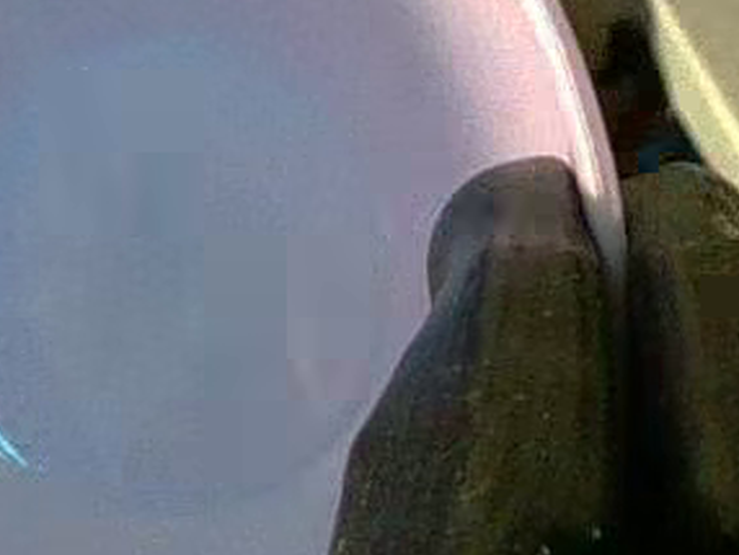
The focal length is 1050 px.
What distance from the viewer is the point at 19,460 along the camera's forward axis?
0.15 meters

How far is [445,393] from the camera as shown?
0.07 meters

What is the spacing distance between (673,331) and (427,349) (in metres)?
0.02

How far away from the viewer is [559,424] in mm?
62

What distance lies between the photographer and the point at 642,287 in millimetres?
75

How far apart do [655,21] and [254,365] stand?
0.37 metres

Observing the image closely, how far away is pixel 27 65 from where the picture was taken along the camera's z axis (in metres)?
0.14

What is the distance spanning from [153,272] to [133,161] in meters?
0.01

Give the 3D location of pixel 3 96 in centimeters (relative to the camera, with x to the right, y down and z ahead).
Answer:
(-4.6, -2.3, 13.9)

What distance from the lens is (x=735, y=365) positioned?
63mm

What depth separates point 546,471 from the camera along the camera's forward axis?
0.06m

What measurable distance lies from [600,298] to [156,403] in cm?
8.8

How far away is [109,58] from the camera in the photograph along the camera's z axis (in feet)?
0.44

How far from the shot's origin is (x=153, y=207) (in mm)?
139

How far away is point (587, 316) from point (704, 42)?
0.37 m

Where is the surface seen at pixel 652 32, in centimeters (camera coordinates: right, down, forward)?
(12.9, -11.2, 46.1)

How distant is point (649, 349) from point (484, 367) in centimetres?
1.3

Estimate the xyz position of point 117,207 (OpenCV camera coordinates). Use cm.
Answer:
(-3.2, -0.9, 14.1)
